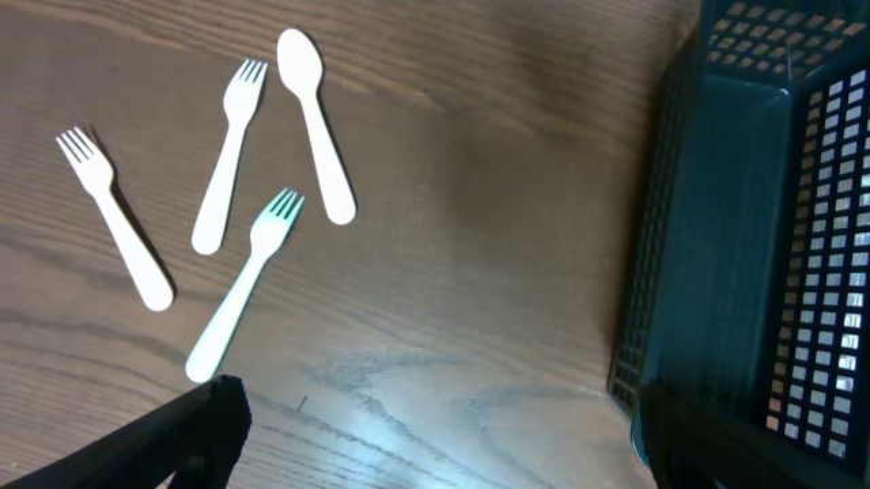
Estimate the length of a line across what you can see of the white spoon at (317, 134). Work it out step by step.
Actual span: about 16.5 cm
Edges: (291, 29), (340, 225)
Apparent span = sqrt((340 - 291)^2 + (225 - 29)^2) = 202 px
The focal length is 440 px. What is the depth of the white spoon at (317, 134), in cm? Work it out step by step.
Distance from the camera = focal length * actual span / apparent span = 440 * 16.5 / 202 = 35.9 cm
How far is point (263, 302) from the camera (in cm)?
33.5
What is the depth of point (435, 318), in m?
0.330
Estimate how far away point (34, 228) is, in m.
0.347
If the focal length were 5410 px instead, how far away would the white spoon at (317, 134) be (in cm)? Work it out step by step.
Distance from the camera = focal length * actual span / apparent span = 5410 * 16.5 / 202 = 441.9 cm
